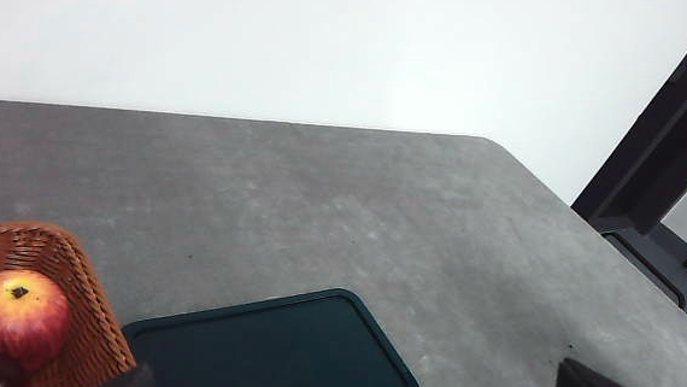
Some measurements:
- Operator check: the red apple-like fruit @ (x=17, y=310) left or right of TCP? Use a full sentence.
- The lateral correction needed for the red apple-like fruit @ (x=17, y=310) is to the left.
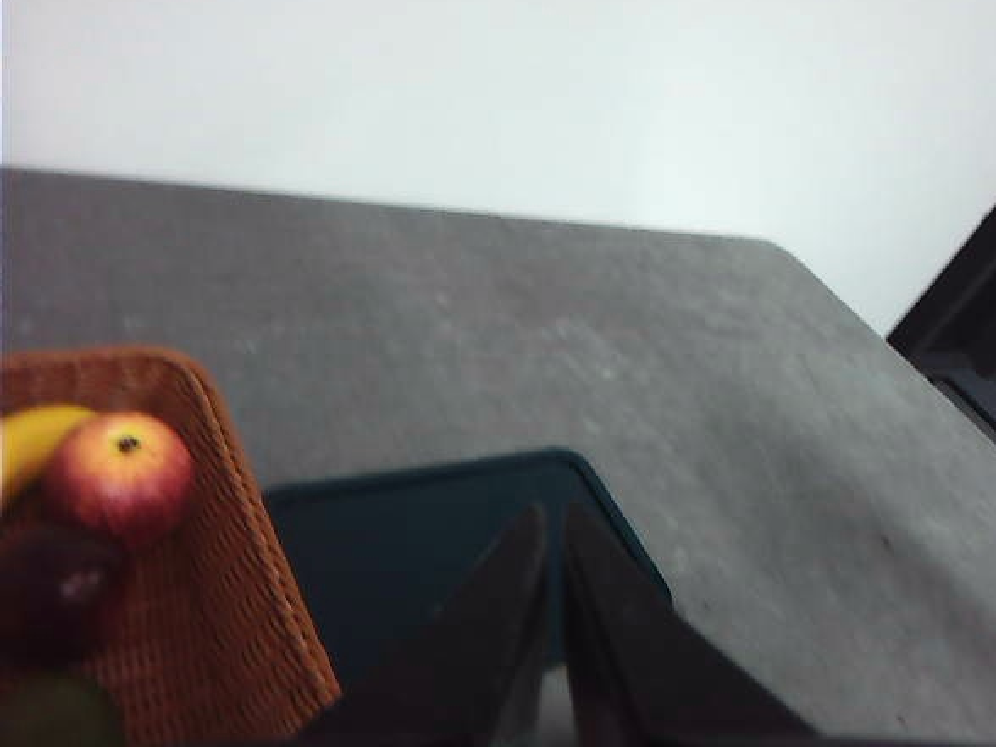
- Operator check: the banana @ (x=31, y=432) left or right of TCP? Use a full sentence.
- The lateral correction needed for the banana @ (x=31, y=432) is to the left.
